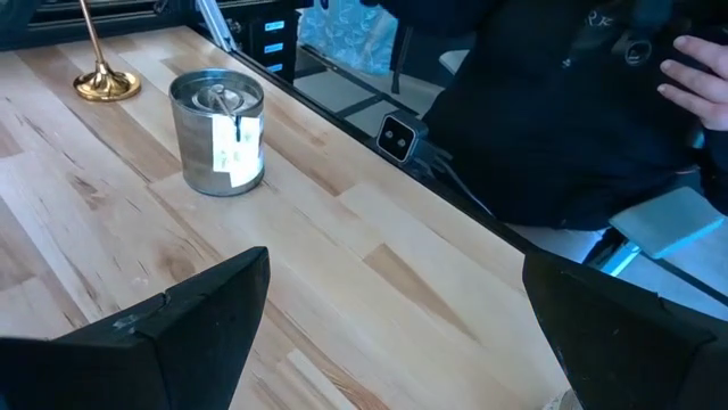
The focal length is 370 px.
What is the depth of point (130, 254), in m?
0.29
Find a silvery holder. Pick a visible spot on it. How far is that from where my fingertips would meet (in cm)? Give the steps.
Where the fingertips would meet: at (400, 272), depth: about 11.0 cm
Silvery holder: at (218, 133), depth: about 29.9 cm
Forward = object depth - fingertip depth = 29.9 - 11.0 = 18.9 cm
Right of the fingertips: about -13.0 cm
Down from the fingertips: about -7.9 cm
Distance = sqrt(forward^2 + right^2 + down^2) = sqrt(18.9^2 + (-13.0)^2 + (-7.9)^2) = 24.3 cm
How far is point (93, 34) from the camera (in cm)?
40.4
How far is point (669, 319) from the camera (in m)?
0.07
